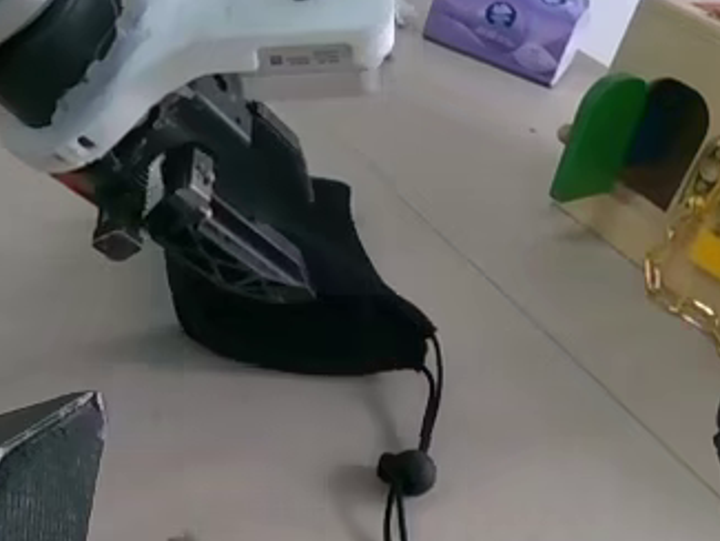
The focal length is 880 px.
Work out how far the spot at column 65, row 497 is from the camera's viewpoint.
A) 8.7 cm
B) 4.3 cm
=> A
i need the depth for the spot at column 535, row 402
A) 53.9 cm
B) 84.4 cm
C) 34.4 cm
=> C
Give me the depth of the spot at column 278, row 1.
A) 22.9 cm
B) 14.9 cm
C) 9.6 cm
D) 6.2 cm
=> A
